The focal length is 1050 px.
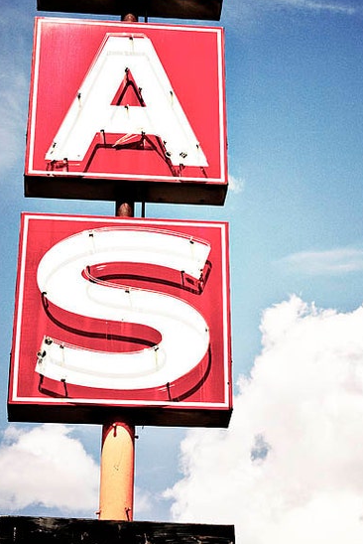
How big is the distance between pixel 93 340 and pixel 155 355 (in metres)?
0.88

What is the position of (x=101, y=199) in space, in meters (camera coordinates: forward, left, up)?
(16.18, 1.23, 1.13)

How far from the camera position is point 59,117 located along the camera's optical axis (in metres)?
16.2

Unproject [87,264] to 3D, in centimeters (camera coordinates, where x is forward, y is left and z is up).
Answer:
(1497, 133, 11)

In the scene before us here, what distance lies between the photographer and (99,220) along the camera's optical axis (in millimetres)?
15342

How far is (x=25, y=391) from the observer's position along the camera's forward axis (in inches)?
553

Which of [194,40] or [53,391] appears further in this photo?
[194,40]

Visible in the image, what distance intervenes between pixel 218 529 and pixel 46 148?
6428mm

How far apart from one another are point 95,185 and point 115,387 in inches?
130

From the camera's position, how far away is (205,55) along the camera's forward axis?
1706 cm

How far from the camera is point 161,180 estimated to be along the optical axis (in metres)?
15.8

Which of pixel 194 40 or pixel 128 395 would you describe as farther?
pixel 194 40

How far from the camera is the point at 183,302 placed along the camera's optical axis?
14.9 m

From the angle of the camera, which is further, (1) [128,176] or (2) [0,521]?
(1) [128,176]

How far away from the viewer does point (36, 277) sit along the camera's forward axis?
14862 mm

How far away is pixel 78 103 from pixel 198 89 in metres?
1.95

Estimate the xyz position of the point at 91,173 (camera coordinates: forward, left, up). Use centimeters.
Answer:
(1575, 135, 148)

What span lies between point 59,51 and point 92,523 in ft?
25.7

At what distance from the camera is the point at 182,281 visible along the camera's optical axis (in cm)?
1516

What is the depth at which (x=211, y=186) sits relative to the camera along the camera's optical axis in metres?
15.9

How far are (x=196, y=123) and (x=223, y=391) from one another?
445cm
